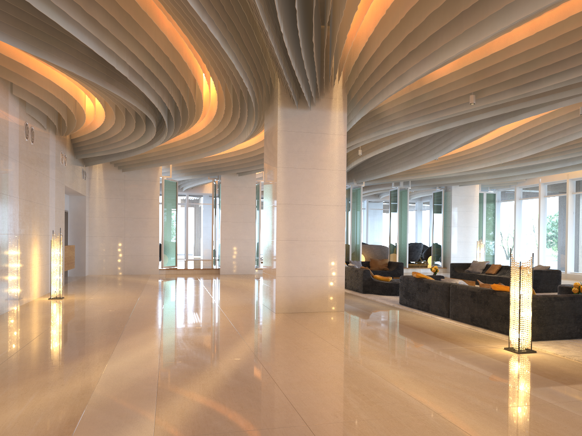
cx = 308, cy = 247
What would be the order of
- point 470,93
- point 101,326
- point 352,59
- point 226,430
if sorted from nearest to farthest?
1. point 226,430
2. point 101,326
3. point 352,59
4. point 470,93

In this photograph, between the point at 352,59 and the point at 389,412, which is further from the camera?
the point at 352,59

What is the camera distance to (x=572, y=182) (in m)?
17.6

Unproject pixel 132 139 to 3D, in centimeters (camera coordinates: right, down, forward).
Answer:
(-425, -260, 1220)

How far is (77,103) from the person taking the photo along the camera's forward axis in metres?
12.5

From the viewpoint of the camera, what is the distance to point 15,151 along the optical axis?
881 cm

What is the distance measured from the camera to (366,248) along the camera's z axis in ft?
74.1

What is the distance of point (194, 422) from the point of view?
136 inches

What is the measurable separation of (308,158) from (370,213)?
19.2 meters

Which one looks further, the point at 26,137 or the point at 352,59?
the point at 26,137

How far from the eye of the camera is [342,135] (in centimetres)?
889

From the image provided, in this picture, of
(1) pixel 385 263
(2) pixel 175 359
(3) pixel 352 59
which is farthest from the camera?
(1) pixel 385 263

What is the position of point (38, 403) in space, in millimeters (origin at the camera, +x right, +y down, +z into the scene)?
(-2034, 1185, 3803)

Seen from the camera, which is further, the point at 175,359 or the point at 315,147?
the point at 315,147

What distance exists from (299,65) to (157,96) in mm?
2911

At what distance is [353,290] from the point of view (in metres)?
12.5

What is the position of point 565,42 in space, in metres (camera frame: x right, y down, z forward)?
(3.25, -2.59, 6.36)

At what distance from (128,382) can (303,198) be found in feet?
16.4

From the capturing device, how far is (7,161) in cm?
835

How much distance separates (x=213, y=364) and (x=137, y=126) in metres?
8.49

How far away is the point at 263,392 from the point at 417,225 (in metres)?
25.0

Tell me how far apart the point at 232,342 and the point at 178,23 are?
13.2 feet

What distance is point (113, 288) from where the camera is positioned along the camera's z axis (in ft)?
40.9
